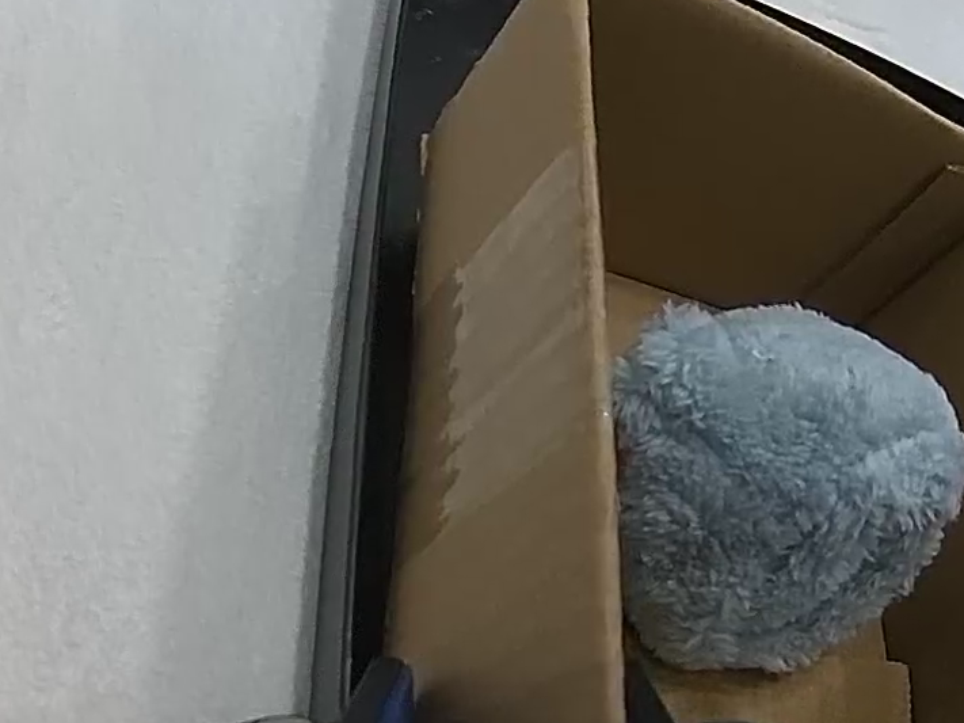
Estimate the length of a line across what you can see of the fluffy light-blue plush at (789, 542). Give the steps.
Physical span ≈ 8.1 cm
Edge pixels: (788, 672), (793, 306)
Apparent span = sqrt((793 - 788)^2 + (672 - 306)^2) = 366 px
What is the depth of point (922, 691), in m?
0.24
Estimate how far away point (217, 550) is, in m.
0.21
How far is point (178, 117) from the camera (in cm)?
26.4
